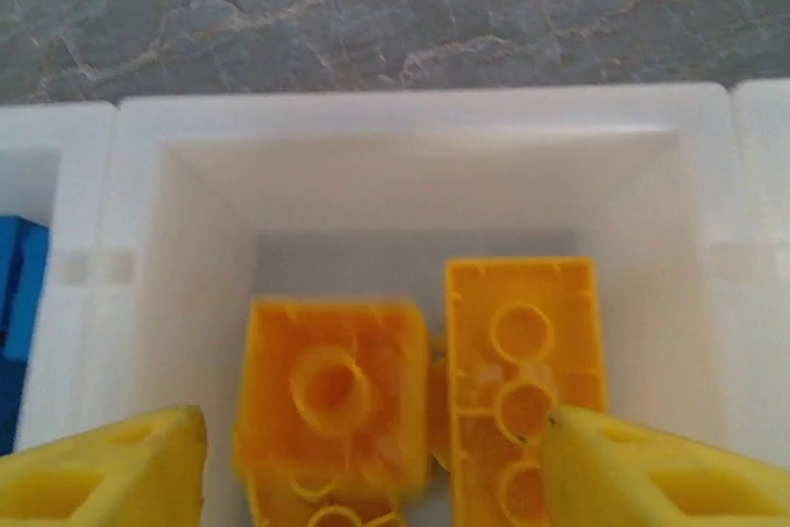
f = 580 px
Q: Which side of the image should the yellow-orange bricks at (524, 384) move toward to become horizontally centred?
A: left
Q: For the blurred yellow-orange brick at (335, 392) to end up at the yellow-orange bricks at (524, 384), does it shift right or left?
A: right
